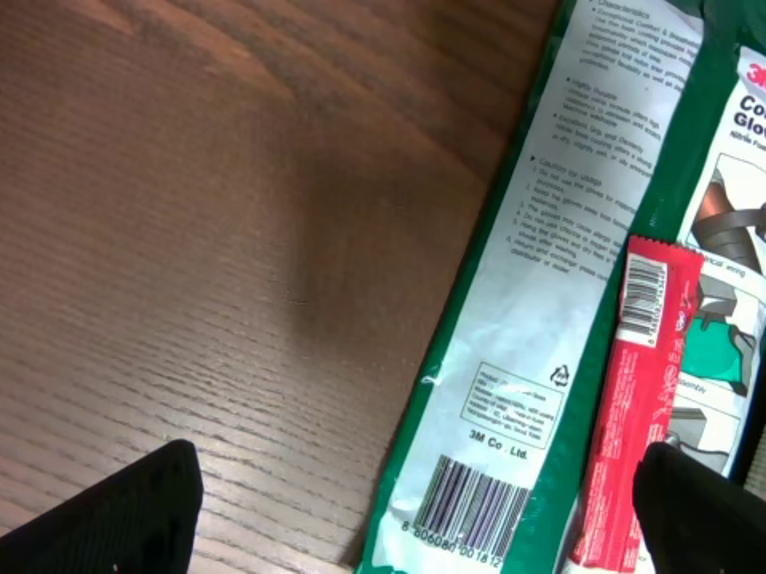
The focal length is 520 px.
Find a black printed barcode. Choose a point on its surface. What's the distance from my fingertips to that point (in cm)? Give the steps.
Where the fingertips would meet: at (409, 470), depth ≈ 9.5 cm
Black printed barcode: at (471, 507), depth ≈ 19.1 cm
Ahead = object depth - fingertip depth = 19.1 - 9.5 = 9.6 cm
Right of the fingertips ≈ 2.2 cm
Down from the fingertips ≈ 4.8 cm
Total distance = √(ahead² + right² + down²) = √(9.6² + 2.2² + 4.8²) = 11.0 cm
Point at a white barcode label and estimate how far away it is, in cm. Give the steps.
Pixel: (645, 271)
Opposite edges: (636, 343), (648, 259)
Apparent size = √((648 - 636)² + (343 - 259)²) = 85 px
True size ≈ 3.2 cm
Distance from the camera = focal length · true size / apparent size = 520 · 3.2 / 85 = 19.6 cm
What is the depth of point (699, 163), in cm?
20.0
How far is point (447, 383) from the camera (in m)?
0.195
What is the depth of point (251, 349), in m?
0.193
